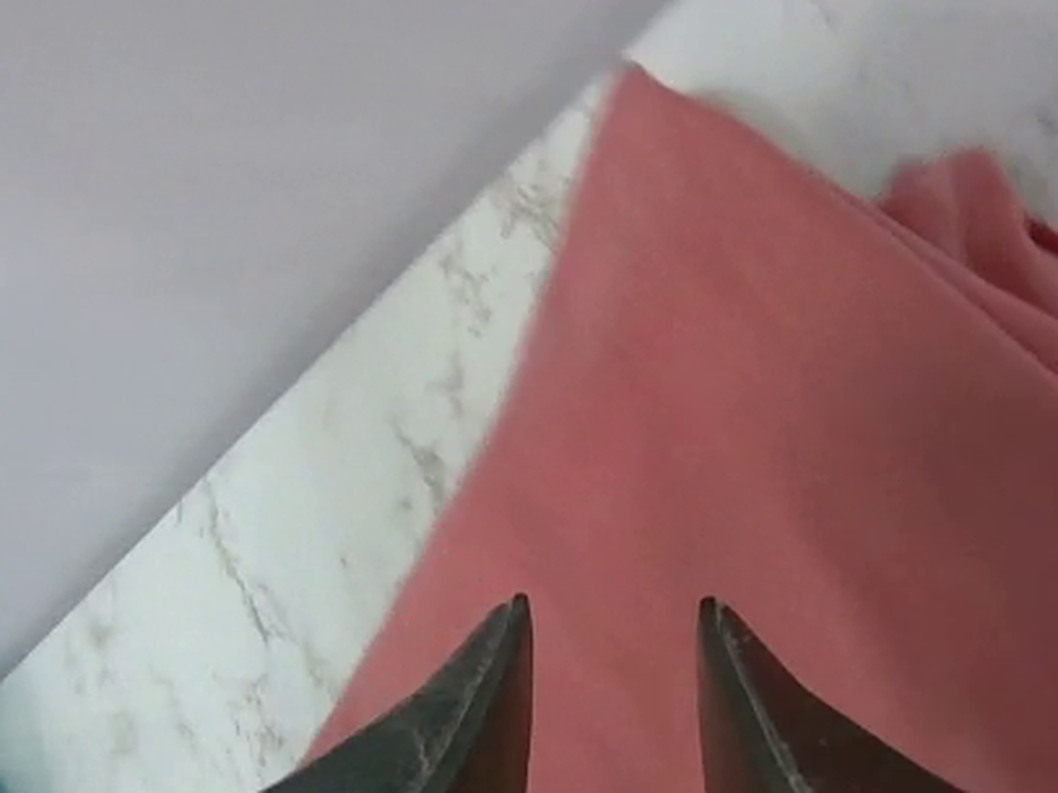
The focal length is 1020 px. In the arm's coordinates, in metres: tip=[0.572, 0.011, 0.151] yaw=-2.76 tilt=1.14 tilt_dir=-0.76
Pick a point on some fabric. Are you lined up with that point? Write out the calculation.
Fabric: at (981, 500)
Going straight down, the gripper lands at: (981, 615)
Offset right in the image ≈ 0.039 m
Offset up in the image ≈ 0.019 m
Image right, in the arm's axes = (cos(yaw), sin(yaw)) = (cos(-2.76), sin(-2.76)) = (-0.928, -0.372)
Image up, in the arm's axes = (-sin(yaw), cos(yaw)) = (0.372, -0.928)
Move = offset right × image right + offset up × image up = 0.039 × (-0.928, -0.372) + 0.019 × (0.372, -0.928) = (-0.029, -0.032) m
Goal = tip + move = (0.572, 0.011) + (-0.029, -0.032) = (0.543, -0.021) m
Distance to move = √((-0.029)² + (-0.032)²) = 0.043 m
Lined up (within 0.02 m)? 0.043 ≥ 0.02, so no
